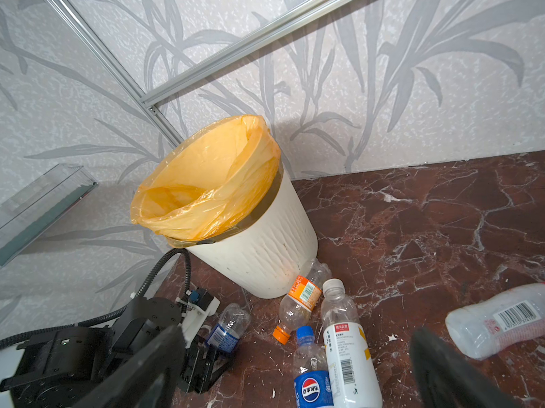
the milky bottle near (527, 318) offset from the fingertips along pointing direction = 13.3 cm.
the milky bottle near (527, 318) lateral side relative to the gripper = Right.
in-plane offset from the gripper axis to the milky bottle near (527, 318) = Right: 28.4 cm, down: 15.3 cm.
